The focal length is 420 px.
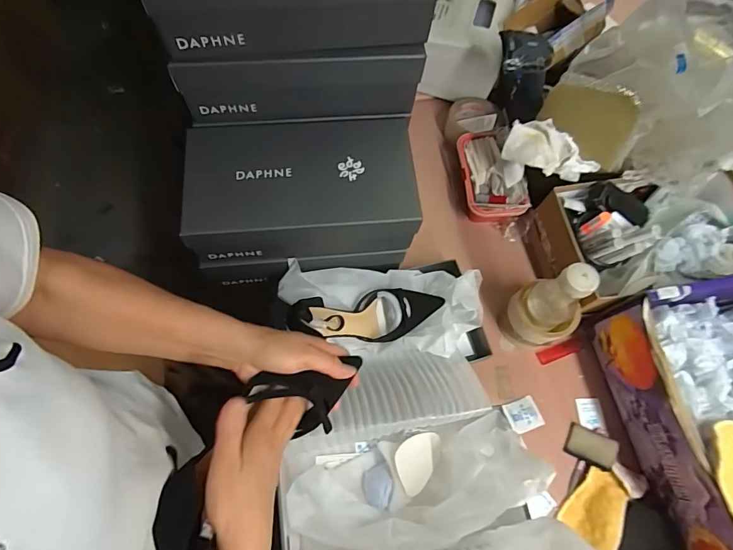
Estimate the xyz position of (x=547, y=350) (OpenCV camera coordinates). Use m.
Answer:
(0.281, 0.117, 0.665)

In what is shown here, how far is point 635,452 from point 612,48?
23.08 inches

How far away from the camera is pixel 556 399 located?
2.100ft

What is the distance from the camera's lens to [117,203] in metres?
1.50

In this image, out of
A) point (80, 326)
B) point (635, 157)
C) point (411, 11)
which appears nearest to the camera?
point (80, 326)

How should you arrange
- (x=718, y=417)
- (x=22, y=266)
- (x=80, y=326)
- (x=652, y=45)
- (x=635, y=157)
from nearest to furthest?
(x=22, y=266) < (x=80, y=326) < (x=718, y=417) < (x=652, y=45) < (x=635, y=157)

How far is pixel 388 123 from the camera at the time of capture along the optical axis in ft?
1.92

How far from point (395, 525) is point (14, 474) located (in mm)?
416

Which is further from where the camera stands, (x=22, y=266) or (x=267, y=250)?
(x=267, y=250)

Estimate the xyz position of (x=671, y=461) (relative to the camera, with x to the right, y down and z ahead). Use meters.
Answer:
(0.382, 0.234, 0.542)

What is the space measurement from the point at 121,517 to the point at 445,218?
2.106 feet

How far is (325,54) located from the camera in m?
0.49

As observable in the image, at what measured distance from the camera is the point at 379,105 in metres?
0.56

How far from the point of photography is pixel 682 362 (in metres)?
0.53

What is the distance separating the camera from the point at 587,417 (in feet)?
2.07

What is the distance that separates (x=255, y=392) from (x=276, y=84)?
0.36 metres

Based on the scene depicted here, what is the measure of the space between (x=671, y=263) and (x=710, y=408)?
220mm

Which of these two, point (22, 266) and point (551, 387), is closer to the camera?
point (22, 266)

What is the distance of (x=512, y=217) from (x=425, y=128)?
0.25 m

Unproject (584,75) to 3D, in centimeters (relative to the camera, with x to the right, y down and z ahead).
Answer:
(33.7, -30.9, 66.3)

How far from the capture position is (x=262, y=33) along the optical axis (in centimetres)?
45.1

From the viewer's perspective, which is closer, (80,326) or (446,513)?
(80,326)

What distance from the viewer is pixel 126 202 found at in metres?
1.51
